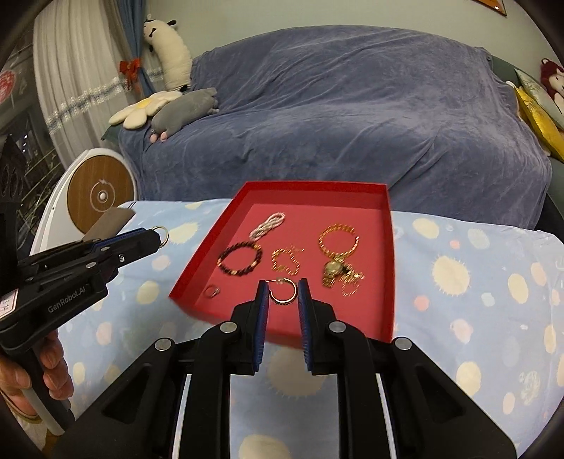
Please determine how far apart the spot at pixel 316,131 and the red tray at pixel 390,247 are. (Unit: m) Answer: That's roughly 0.581 metres.
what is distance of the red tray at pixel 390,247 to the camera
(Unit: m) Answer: 0.226 metres, roughly.
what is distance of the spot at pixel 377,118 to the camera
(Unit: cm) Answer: 65.4 centimetres or so.
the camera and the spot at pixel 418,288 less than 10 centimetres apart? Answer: Nope
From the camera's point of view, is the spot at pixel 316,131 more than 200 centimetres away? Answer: Nope
